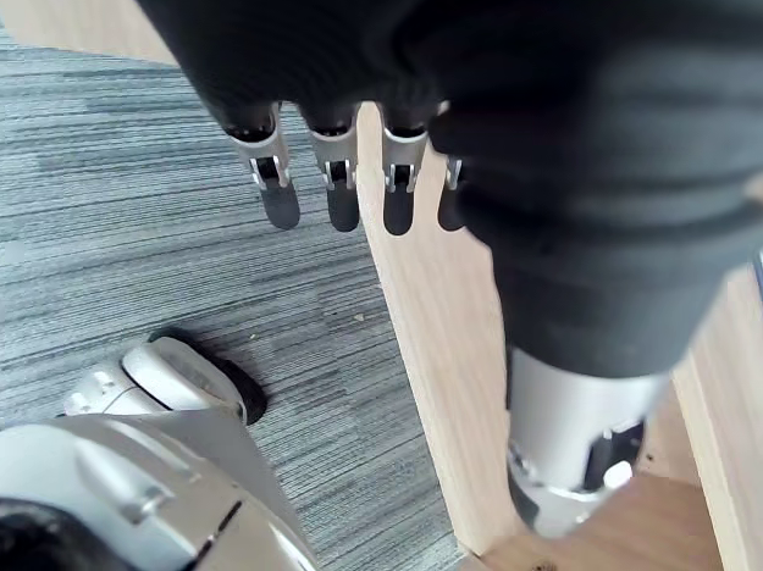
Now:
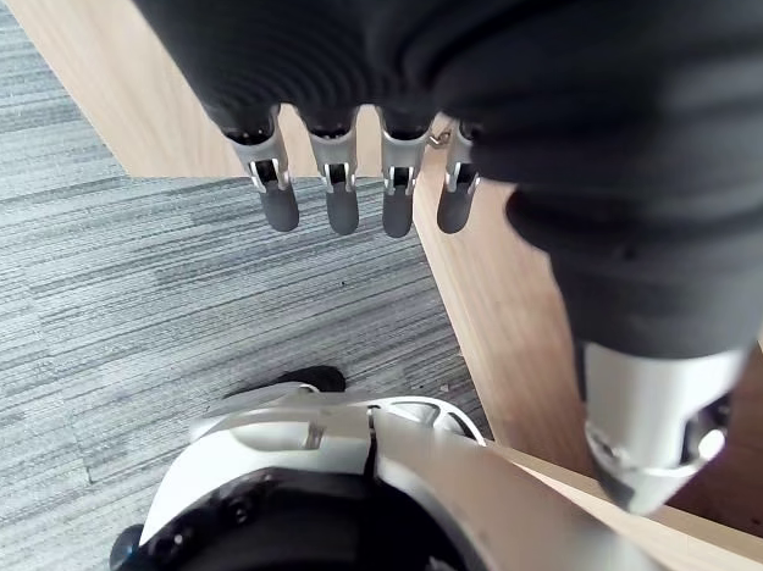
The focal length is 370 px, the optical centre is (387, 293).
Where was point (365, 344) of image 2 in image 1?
[277, 264]
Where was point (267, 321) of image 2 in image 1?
[165, 226]
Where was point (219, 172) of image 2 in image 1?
[117, 49]
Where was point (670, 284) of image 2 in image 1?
on the gripper
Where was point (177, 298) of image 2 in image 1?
[60, 188]
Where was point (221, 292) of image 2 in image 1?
[113, 188]
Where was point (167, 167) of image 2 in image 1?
[54, 33]
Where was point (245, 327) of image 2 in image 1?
[138, 229]
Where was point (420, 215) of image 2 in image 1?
hidden
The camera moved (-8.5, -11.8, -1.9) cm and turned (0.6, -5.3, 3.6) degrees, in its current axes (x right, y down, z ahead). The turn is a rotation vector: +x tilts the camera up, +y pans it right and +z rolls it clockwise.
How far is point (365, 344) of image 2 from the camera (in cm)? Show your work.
In image 1: (277, 264)
Lens distortion: small
Without the rotation = (277, 264) rotated by (-0.6, 5.3, -3.6) degrees = (312, 274)
Shift in y = 274 − 344 = -70 px
Pixels from centre = 274 − 293 = -19 px
Depth = (focal length × move down − pixels from centre × move ahead) ÷ shift = (370 × (-11.8) − (-19) × (-1.9)) ÷ (-70) = (-4366 − 36.1) ÷ (-70) = -4402.1 ÷ (-70) = 62.9 cm
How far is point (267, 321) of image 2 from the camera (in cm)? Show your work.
In image 1: (165, 226)
Lens distortion: small
Without the rotation = (165, 226) rotated by (-0.6, 5.3, -3.6) degrees = (206, 245)
Shift in y = 245 − 321 = -76 px
Pixels from centre = 245 − 293 = -48 px
Depth = (focal length × move down − pixels from centre × move ahead) ÷ shift = (370 × (-11.8) − (-48) × (-1.9)) ÷ (-76) = (-4366 − 91.2) ÷ (-76) = -4457.2 ÷ (-76) = 58.6 cm
